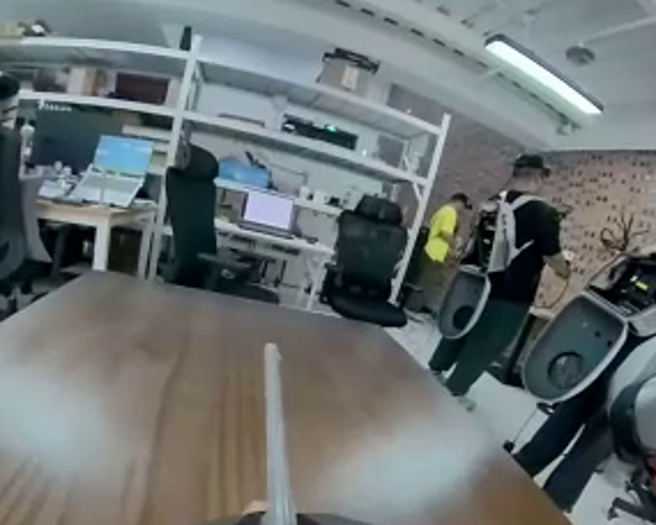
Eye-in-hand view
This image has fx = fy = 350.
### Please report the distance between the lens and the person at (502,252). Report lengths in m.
1.90

